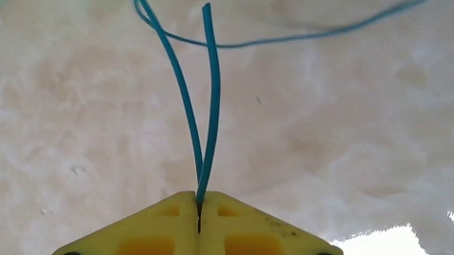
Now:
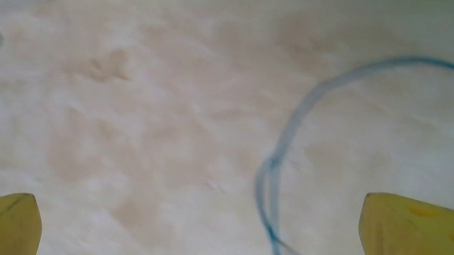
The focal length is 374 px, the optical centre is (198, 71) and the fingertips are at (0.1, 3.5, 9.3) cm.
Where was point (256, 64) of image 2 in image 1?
[34, 109]
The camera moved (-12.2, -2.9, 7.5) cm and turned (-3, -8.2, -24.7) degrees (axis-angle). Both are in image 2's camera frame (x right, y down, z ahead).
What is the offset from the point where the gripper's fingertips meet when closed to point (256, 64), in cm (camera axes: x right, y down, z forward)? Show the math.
In image 1: (34, 109)
Lens distortion: small
Corrected for the turn = (34, 109) rotated by (3, 8.2, 24.7) degrees = (96, 31)
Shift in x = 96 - 256 = -160 px
Pixels from centre = 96 - 198 = -102 px
Depth = (focal length · move right - pixels from centre · move ahead) / shift = (374 · (-12.2) - (-102) · 7.5) / (-160) = (-4562.8 - (-765)) / (-160) = -3797.8 / (-160) = 23.7 cm
Right of the camera = (x - centre x) · depth / focal length = (256 - 198) · 23.7 / 374 = 3.7 cm
Down from the camera = (y - centre y) · depth / focal length = (64 - 71) · 23.7 / 374 = -0.4 cm
From the fingertips = (right, down, depth) - fingertips = (3.7, -0.4, 23.7) - (0.1, 3.5, 9.3) = (3.6, -3.9, 14.4) cm
Would the fingertips close on that exact spot? no
